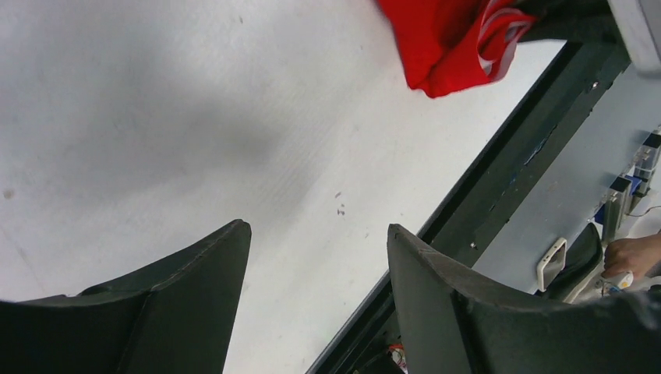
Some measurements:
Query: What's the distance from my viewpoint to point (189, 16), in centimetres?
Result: ~13.4 cm
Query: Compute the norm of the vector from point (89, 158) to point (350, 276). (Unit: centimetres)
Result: ~21.1 cm
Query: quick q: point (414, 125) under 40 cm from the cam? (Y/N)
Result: Y
